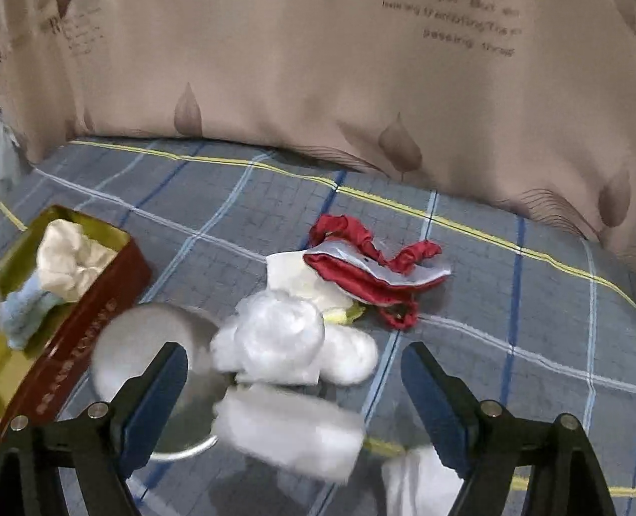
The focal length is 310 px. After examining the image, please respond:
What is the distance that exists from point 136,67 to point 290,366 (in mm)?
458

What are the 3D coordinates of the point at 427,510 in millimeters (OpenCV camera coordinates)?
(62, 135, 117)

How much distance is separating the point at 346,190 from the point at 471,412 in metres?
0.281

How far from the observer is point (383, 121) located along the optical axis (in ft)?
0.954

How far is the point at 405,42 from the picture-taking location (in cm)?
21.9

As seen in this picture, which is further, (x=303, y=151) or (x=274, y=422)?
(x=303, y=151)

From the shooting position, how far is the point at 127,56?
32.0 centimetres

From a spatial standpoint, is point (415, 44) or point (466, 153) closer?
point (415, 44)

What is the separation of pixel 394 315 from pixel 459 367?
2.66 inches

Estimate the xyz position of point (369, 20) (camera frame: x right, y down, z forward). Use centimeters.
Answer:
(5.2, -21.8, 22.0)

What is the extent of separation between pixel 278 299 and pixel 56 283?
0.194 metres

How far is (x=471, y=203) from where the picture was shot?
0.307m

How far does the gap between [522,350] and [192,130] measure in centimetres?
46.4

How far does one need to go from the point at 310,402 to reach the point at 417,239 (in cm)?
20.5

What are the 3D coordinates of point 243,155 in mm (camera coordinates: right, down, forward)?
(-92, -129, 365)

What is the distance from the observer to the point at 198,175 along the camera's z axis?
35.6 cm

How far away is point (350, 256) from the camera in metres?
0.201

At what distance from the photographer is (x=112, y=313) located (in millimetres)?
218

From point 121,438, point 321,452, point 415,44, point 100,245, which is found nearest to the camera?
point 121,438

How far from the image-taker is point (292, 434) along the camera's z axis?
12.1cm

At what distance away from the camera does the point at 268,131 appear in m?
0.346

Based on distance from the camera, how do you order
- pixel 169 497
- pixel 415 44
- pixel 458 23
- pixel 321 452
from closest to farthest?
1. pixel 321 452
2. pixel 169 497
3. pixel 458 23
4. pixel 415 44

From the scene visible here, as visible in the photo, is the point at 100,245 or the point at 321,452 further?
the point at 100,245
